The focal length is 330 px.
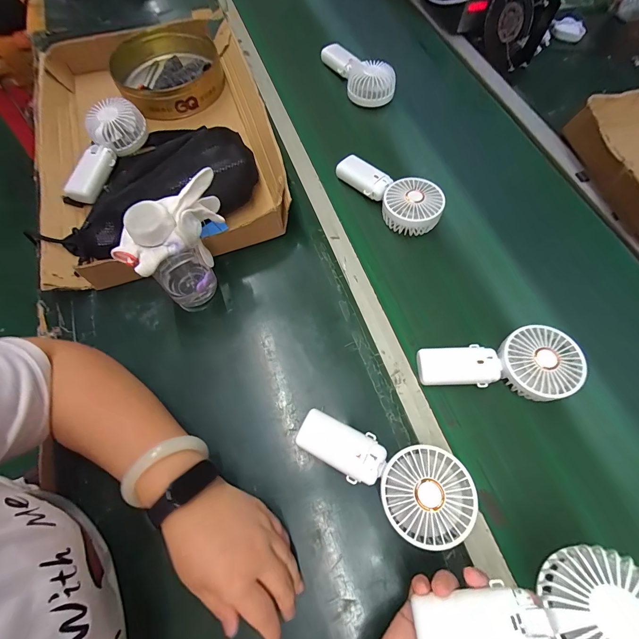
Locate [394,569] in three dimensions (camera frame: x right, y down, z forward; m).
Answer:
(0.075, 0.249, 0.327)

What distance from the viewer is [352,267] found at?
1.556 feet

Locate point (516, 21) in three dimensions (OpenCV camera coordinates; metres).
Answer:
(0.379, -0.575, 0.635)

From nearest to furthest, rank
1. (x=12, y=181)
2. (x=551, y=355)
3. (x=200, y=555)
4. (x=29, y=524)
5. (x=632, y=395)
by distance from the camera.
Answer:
(x=29, y=524), (x=200, y=555), (x=551, y=355), (x=632, y=395), (x=12, y=181)

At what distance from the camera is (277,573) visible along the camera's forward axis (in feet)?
0.937

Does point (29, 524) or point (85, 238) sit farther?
point (85, 238)

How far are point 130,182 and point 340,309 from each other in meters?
0.338

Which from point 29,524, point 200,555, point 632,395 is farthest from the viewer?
point 632,395

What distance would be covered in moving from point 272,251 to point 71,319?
0.934ft

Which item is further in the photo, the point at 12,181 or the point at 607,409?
the point at 12,181

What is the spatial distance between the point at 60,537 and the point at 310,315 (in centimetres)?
31.7

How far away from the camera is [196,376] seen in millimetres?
411

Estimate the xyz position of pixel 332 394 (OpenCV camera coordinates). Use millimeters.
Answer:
(16, 92, 401)

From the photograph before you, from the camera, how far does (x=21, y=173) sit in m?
1.258

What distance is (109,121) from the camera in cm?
50.0

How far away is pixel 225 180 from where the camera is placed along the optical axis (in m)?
0.482

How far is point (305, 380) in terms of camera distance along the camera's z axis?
1.339 feet

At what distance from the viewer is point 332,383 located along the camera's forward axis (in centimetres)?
40.6

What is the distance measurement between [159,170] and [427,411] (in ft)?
1.570

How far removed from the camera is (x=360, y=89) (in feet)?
1.998

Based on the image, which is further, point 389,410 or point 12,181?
point 12,181

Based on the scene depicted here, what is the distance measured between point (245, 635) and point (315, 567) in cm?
8.7

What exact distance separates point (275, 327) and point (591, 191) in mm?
566
